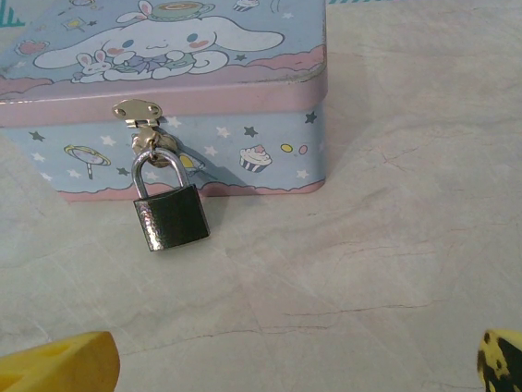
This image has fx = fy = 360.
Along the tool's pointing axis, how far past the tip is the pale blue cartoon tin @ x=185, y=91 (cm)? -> 9.9 centimetres
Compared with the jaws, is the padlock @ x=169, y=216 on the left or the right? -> left
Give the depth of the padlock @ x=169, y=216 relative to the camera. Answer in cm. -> 18.4 centimetres
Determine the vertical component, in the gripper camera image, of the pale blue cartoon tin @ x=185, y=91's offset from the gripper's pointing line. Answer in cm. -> up 5.0 centimetres
